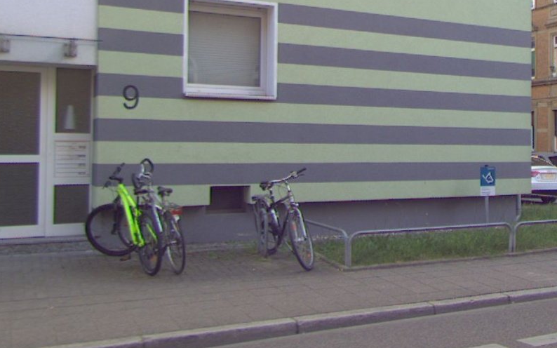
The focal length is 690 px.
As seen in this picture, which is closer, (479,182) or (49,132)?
(49,132)

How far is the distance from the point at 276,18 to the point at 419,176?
10.9ft

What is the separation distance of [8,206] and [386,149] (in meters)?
5.19

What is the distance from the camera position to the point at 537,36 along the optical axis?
101 ft

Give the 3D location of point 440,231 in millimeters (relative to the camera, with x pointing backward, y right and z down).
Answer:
(-9602, 2287, 798)

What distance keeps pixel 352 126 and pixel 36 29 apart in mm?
4411

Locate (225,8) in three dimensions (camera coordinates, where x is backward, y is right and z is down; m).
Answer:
(-10.22, -0.73, -2.31)

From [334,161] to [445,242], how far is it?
7.29 feet

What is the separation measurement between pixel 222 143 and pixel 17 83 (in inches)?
103

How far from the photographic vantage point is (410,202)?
11.1 m

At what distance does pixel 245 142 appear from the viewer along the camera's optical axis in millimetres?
10037

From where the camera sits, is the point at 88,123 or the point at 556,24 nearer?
the point at 88,123

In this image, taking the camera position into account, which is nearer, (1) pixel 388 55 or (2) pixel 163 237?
(2) pixel 163 237

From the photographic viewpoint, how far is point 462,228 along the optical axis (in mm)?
9534

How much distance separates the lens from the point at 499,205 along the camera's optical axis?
11.7m

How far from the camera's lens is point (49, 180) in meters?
9.67

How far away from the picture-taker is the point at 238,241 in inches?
379

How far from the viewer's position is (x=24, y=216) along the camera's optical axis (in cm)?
960

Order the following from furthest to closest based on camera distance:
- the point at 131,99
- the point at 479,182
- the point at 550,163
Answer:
the point at 550,163 > the point at 479,182 > the point at 131,99

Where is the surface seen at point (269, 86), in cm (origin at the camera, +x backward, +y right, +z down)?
(-1018, -10, -122)

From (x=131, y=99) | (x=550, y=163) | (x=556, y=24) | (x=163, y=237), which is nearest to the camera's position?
(x=163, y=237)

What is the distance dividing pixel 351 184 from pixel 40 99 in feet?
14.3

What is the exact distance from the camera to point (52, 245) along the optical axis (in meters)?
9.44
